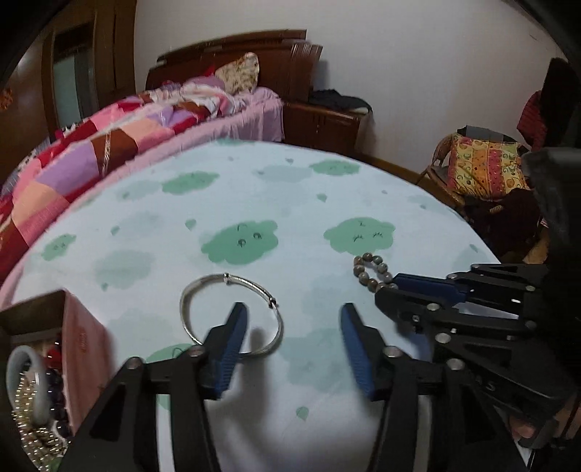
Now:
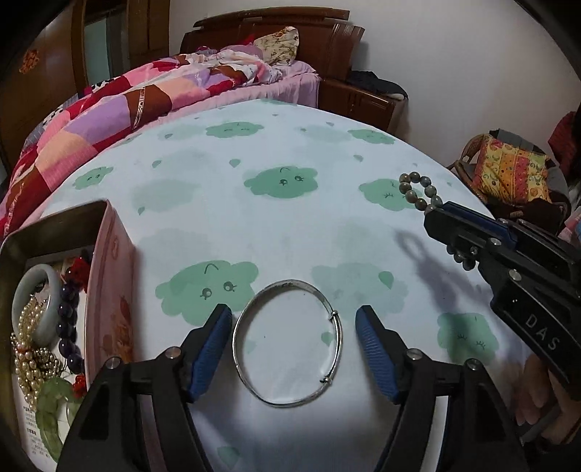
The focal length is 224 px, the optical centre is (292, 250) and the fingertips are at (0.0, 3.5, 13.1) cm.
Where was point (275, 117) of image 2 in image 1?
[231, 161]
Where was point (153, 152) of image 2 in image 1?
[111, 216]
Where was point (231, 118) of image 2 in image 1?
[186, 169]
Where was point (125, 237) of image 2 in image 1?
[92, 323]
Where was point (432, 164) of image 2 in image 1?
[403, 185]
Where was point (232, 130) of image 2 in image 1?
[187, 184]
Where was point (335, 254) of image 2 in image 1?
[301, 322]
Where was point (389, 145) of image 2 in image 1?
[353, 175]
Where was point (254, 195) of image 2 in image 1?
[212, 263]
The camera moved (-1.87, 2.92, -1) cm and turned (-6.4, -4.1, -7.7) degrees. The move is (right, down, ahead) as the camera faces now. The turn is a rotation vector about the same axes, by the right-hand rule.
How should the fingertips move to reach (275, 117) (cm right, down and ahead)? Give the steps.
Same point in image 1: (231, 161)
Lens distortion: too large to triangulate
Depth ≈ 26.8 cm
Right of the camera ≈ -2.4 cm
Down from the camera ≈ -18.3 cm
From the fingertips = (right, down, depth) - fingertips = (-2.4, -18.3, 26.8) - (0.0, 3.5, 13.1) = (-2.4, -21.8, 13.7) cm
Would the fingertips close on that exact spot? no
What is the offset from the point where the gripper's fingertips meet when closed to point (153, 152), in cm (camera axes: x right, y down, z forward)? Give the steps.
Same point in image 1: (111, 216)
Lens distortion: too large to triangulate
Depth ≈ 20.6 cm
Right of the camera ≈ -16.4 cm
Down from the camera ≈ -11.5 cm
From the fingertips = (right, down, depth) - fingertips = (-16.4, -11.5, 20.6) - (0.0, 3.5, 13.1) = (-16.4, -15.0, 7.5) cm
Would the fingertips close on that exact spot? no
